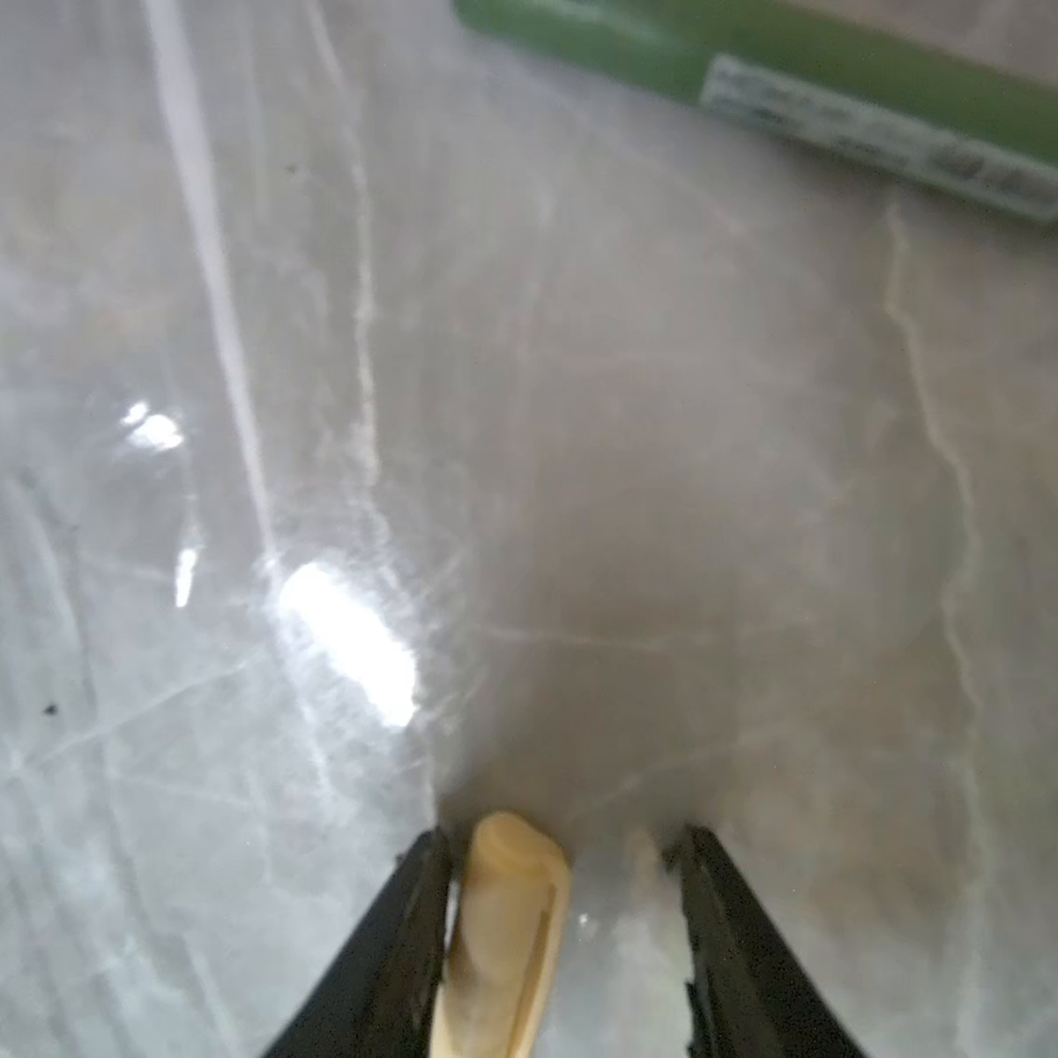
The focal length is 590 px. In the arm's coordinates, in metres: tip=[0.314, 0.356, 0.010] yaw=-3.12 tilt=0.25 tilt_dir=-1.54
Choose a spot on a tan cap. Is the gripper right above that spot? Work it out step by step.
Tan cap: pixel (510, 883)
Going straight down, the gripper lands at: (561, 866)
Error right in the picture ~ -0.008 m
Error up in the picture ~ 0.002 m
Picture right, in the arm's axes = (cos(yaw), sin(yaw)) = (cos(-3.12), sin(-3.12)) = (-1.000, -0.022)
Picture up, in the arm's axes = (-sin(yaw), cos(yaw)) = (0.022, -1.000)
Move = error right * picture right + error up * picture up = -0.008 * (-1.000, -0.022) + 0.002 * (0.022, -1.000) = (0.008, -0.002) m
Target = tip + move = (0.314, 0.356) + (0.008, -0.002) = (0.322, 0.354) m
Length of the move = sqrt(0.008**2 + (-0.002)**2) = 0.008 m
Lined up (within 0.02 m)? 0.008 < 0.02, so yes
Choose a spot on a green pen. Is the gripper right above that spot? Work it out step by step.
Green pen: pixel (905, 120)
Going straight down, the gripper lands at: (561, 866)
Error right in the picture ~ 0.038 m
Error up in the picture ~ 0.098 m
Picture right, in the arm's axes = (cos(yaw), sin(yaw)) = (cos(-3.12), sin(-3.12)) = (-1.000, -0.022)
Picture up, in the arm's axes = (-sin(yaw), cos(yaw)) = (0.022, -1.000)
Move = error right * picture right + error up * picture up = 0.038 * (-1.000, -0.022) + 0.098 * (0.022, -1.000) = (-0.036, -0.099) m
Target = tip + move = (0.314, 0.356) + (-0.036, -0.099) = (0.278, 0.257) m
Length of the move = sqrt((-0.036)**2 + (-0.099)**2) = 0.105 m
Lined up (within 0.02 m)? 0.105 >= 0.02, so no
